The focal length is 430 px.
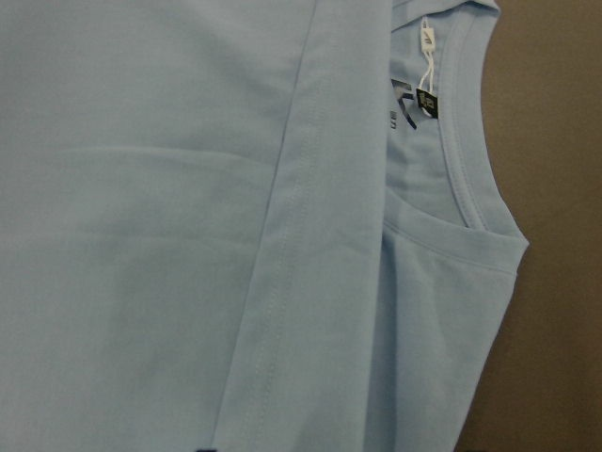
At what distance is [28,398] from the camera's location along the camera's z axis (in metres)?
0.191

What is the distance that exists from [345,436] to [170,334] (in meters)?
0.090

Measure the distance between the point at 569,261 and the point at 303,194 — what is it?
0.134m

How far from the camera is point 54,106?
0.261m

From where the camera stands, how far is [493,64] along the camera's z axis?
10.36 inches

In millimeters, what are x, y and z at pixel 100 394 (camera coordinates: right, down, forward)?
(-89, 75, 191)

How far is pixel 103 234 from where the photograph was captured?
8.83 inches

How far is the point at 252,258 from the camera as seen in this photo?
0.216 meters

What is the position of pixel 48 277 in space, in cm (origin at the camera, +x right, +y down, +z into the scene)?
(-12.6, 2.6, 21.5)

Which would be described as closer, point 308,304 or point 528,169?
point 308,304

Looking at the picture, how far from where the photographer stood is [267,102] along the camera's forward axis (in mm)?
256

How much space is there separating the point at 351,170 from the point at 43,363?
0.573 feet

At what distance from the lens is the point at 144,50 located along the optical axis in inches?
10.96

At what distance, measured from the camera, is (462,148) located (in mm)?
238

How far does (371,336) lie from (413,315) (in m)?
0.022

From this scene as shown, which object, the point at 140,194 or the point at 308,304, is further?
the point at 140,194

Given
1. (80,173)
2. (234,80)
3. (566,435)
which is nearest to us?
(566,435)

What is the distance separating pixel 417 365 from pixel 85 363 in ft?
0.489

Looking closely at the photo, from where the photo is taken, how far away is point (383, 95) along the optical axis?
0.831 ft

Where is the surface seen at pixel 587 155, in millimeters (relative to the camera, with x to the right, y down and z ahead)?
(154, -37, 234)

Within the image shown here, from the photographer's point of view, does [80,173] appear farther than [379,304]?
Yes

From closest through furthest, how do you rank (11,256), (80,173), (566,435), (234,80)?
1. (566,435)
2. (11,256)
3. (80,173)
4. (234,80)

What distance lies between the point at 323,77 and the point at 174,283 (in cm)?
14.7
